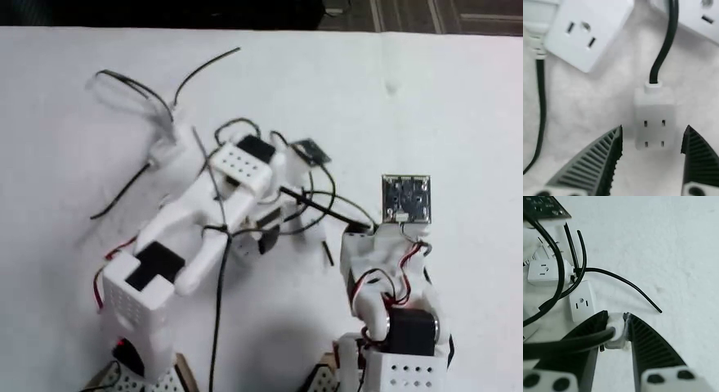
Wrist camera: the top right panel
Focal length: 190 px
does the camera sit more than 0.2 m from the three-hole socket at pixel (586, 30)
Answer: no
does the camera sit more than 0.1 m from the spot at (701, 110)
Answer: yes
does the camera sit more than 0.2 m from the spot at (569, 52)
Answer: no
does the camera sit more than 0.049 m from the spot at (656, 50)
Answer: yes
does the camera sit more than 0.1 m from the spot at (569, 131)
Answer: yes
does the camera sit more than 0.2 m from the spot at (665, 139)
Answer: no
